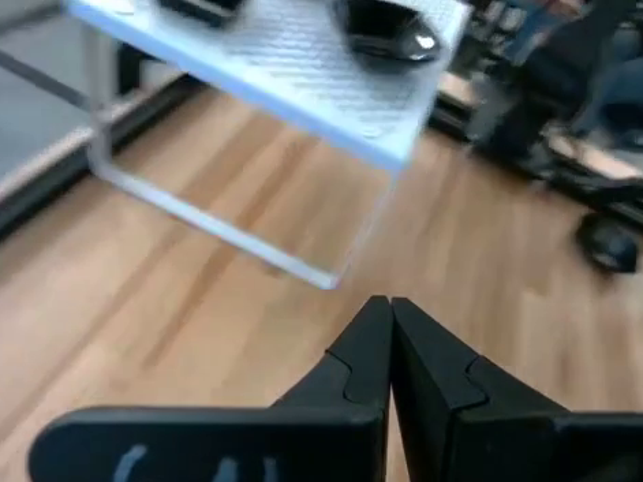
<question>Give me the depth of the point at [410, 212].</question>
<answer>about 475 millimetres</answer>
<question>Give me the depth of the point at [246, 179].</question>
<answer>about 439 millimetres</answer>
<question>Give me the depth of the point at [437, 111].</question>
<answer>about 595 millimetres</answer>
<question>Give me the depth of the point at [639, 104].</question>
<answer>about 1683 millimetres</answer>
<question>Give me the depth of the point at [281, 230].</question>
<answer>about 412 millimetres</answer>
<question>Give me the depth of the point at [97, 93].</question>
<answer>about 357 millimetres</answer>
